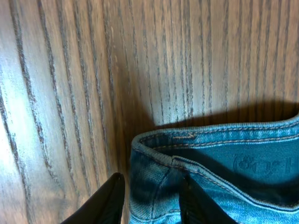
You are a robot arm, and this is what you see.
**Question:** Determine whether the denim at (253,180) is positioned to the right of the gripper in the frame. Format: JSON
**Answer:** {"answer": true}

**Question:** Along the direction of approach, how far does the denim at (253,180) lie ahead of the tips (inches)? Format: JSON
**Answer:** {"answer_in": 0.5}

